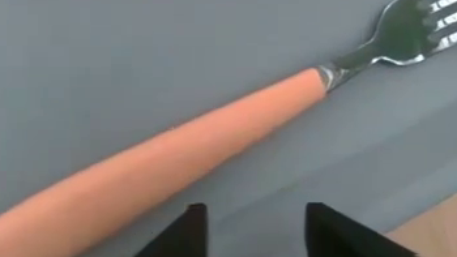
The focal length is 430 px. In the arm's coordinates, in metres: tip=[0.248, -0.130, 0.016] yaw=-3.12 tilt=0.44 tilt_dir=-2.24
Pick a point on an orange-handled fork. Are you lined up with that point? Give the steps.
Orange-handled fork: at (176, 162)
Where the gripper would land: (226, 213)
Offset right in the image ~ -0.018 m
Offset up in the image ~ 0.016 m
Image right, in the arm's axes = (cos(yaw), sin(yaw)) = (cos(-3.12), sin(-3.12)) = (-1.000, -0.022)
Image up, in the arm's axes = (-sin(yaw), cos(yaw)) = (0.022, -1.000)
Move = offset right * image right + offset up * image up = -0.018 * (-1.000, -0.022) + 0.016 * (0.022, -1.000) = (0.018, -0.016) m
Target = tip + move = (0.248, -0.130) + (0.018, -0.016) = (0.266, -0.146) m
Distance to move = sqrt(0.018**2 + (-0.016)**2) = 0.024 m
Lined up (within 0.02 m)? 0.024 >= 0.02, so no
